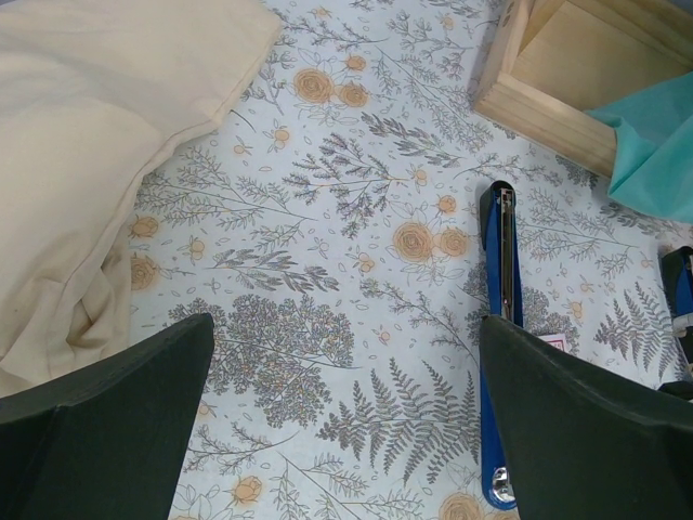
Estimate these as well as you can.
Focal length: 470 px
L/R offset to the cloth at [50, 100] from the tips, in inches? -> left 7.5 inches
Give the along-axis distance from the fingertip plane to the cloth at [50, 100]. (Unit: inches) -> roughly 7.4 inches
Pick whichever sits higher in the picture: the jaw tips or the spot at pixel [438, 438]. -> the jaw tips
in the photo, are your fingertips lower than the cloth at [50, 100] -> yes
